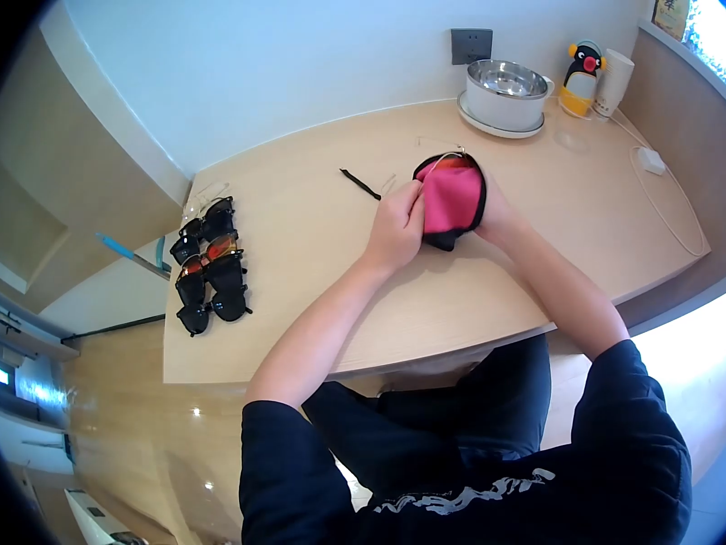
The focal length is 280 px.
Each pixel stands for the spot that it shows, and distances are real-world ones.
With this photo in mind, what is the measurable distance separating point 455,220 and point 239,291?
1.034 ft

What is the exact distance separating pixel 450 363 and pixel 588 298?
0.797 meters

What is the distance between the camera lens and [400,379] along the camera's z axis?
968 mm

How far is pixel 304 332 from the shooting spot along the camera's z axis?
0.307 m

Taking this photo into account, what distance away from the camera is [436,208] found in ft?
0.968

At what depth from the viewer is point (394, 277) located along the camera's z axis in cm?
36.2

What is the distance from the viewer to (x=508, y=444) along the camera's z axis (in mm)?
424

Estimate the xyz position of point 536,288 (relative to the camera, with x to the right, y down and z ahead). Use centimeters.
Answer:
(21.5, 2.1, 30.0)

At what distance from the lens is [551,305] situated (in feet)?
0.934

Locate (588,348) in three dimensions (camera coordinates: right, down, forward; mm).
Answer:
(277, 96, 253)

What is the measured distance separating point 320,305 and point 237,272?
168 millimetres

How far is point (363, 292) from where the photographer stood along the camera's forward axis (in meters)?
0.327

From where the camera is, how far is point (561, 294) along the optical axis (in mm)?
271

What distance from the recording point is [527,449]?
40.8 centimetres

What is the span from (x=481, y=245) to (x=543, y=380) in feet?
1.305

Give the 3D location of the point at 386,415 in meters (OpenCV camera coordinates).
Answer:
(0.052, 0.343, 0.610)
